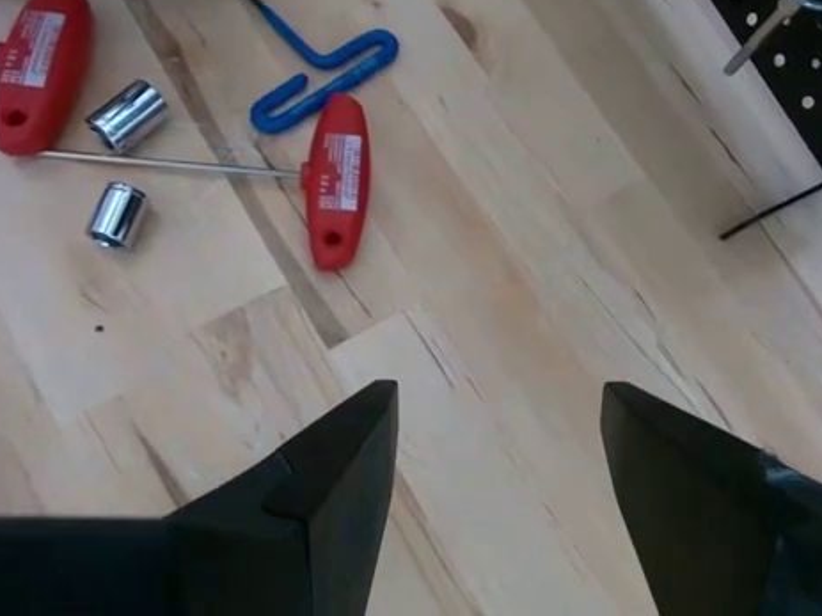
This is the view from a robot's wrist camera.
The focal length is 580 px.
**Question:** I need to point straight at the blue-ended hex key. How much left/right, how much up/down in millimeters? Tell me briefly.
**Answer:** Roughly 44 millimetres left and 74 millimetres up.

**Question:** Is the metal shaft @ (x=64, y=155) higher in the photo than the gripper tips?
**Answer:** Yes.

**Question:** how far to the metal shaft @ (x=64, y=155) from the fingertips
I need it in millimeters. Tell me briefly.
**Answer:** It measures 202 millimetres.

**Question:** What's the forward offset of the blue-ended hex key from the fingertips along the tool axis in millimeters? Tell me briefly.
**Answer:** Still 193 millimetres.

